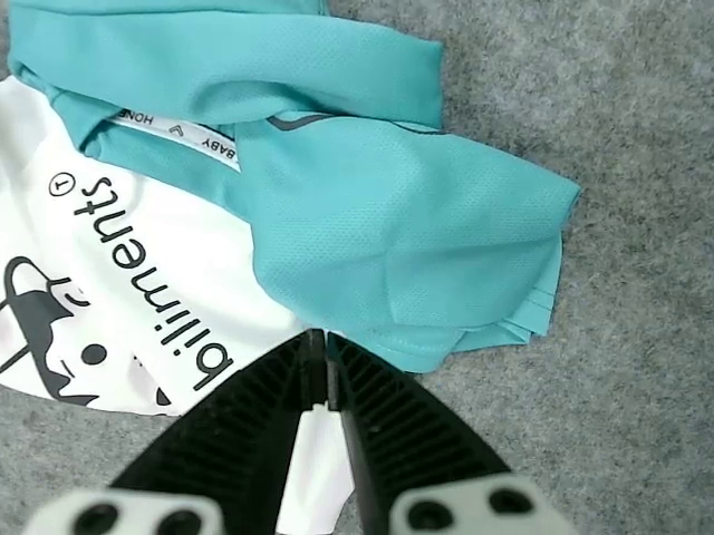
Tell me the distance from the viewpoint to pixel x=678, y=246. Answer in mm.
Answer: about 238 millimeters
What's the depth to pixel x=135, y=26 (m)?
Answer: about 0.187 meters
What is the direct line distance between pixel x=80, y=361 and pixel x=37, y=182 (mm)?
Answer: about 81 millimeters
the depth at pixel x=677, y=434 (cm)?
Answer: about 25.8 centimeters
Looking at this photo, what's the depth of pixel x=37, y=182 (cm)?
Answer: about 22.3 centimeters
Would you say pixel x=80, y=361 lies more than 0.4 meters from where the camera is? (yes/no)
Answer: no
